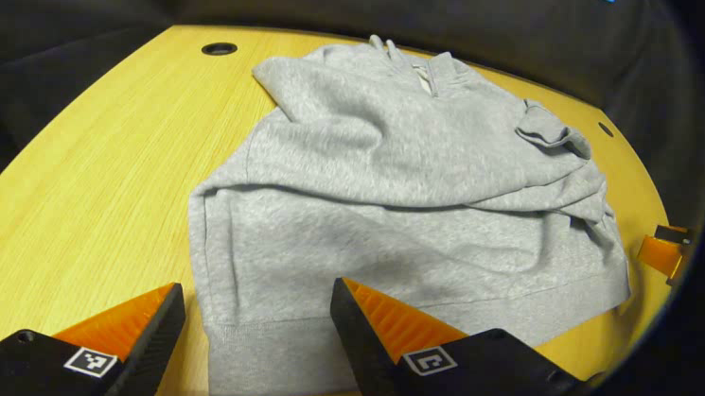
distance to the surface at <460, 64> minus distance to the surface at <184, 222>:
21.9 cm
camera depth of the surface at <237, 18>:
41.0 cm
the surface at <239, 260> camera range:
16.6 cm
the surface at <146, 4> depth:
32.4 cm
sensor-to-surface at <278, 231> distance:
18.5 cm
